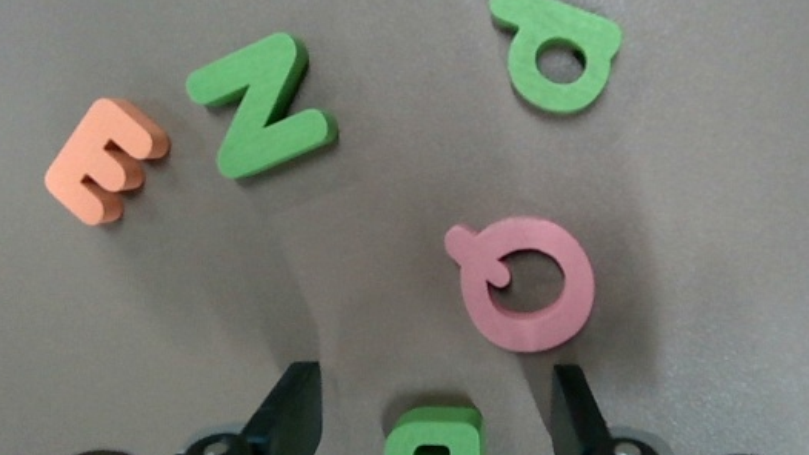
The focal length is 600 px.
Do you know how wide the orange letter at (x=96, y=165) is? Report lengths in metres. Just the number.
0.021
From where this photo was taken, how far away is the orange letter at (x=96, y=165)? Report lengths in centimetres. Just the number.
15.7
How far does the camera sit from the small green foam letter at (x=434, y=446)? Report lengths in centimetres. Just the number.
15.7
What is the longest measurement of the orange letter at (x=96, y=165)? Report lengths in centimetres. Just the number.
3.3
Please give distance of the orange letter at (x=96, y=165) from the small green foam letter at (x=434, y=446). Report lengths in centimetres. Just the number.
11.7
